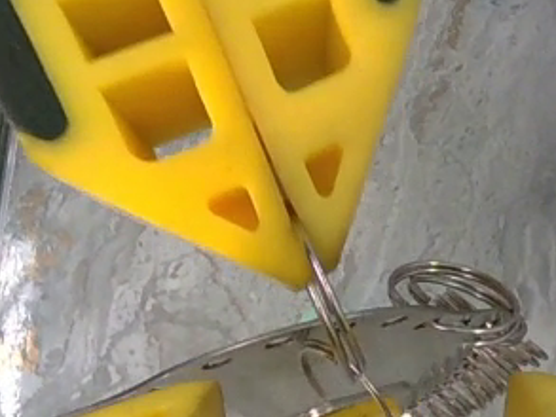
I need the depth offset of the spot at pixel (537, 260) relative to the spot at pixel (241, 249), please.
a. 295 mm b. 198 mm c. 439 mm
b.
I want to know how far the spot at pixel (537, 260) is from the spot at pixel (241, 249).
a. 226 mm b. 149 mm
a.
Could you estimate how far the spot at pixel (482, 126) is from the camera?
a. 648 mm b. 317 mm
b.
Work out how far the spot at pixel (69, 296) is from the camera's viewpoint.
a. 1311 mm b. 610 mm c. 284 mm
c.
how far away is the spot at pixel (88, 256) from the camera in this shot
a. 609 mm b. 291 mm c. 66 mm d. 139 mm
b.
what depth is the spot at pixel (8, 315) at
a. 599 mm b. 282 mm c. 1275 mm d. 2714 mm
b.
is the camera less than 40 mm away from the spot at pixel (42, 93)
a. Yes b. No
b.
